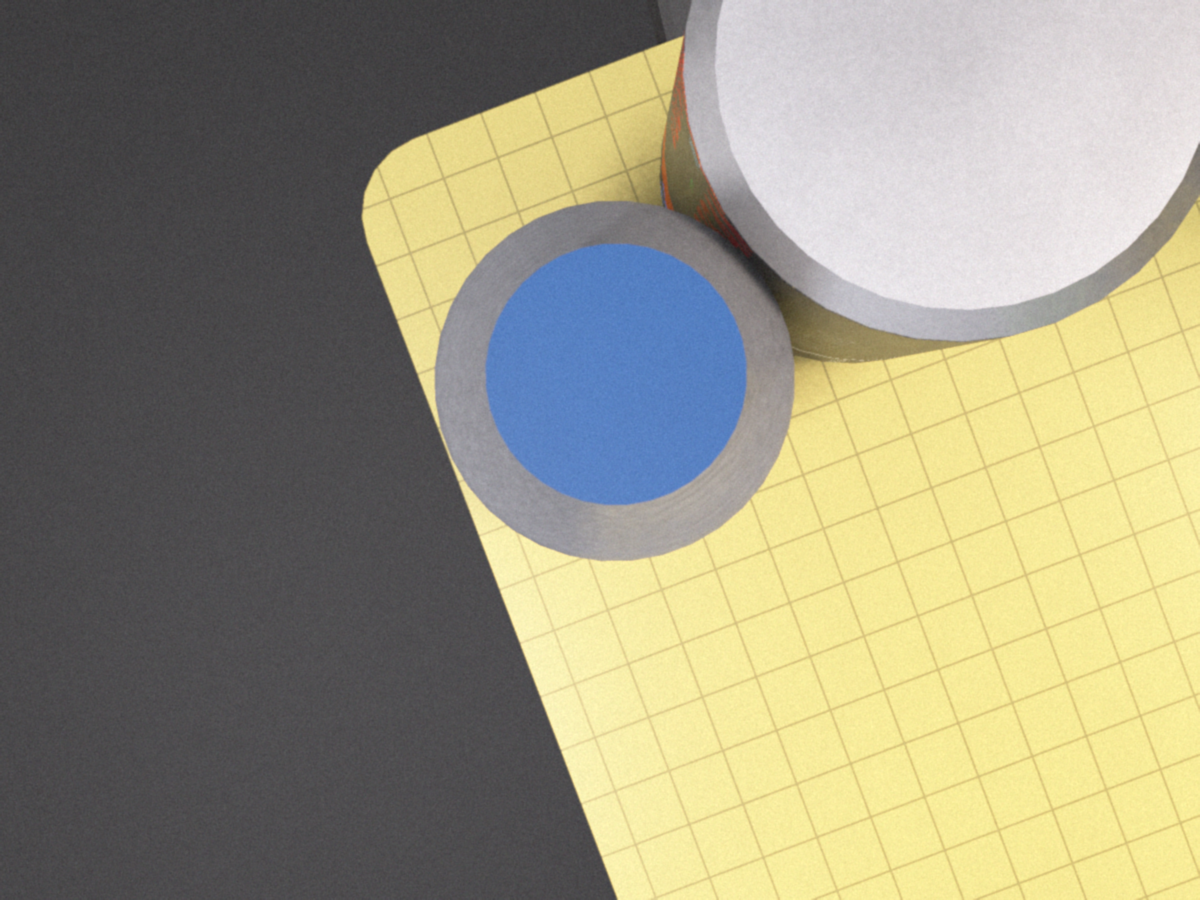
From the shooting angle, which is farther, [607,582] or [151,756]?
[151,756]

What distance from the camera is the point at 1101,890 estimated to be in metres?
0.335

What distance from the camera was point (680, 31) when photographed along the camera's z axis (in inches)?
13.09

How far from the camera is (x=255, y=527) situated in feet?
3.796

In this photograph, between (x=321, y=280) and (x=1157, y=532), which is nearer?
(x=1157, y=532)

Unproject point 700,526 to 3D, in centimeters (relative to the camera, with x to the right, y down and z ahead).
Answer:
(1.4, 1.1, 23.1)

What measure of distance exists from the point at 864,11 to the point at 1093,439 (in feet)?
0.457

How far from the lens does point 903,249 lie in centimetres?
22.3

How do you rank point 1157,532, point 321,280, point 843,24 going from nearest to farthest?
point 843,24
point 1157,532
point 321,280

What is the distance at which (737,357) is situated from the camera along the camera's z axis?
19.2 cm

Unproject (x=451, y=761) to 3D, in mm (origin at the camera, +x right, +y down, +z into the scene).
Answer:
(-103, 215, 1160)

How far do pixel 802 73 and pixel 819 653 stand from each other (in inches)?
5.71

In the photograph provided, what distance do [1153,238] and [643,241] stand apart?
0.069 metres

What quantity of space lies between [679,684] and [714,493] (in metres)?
0.118

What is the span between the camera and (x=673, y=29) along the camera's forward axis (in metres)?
0.333

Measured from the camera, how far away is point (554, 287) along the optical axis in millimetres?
192

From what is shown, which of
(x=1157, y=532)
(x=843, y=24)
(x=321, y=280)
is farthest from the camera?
(x=321, y=280)

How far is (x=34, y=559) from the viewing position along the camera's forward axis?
1158 millimetres

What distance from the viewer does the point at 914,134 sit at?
8.76 inches

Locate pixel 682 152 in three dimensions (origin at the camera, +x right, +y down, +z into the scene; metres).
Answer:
(0.012, -0.044, 0.248)

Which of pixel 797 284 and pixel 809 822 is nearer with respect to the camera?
pixel 797 284

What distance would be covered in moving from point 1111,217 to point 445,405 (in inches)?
3.66

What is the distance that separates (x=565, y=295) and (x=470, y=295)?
0.040 m
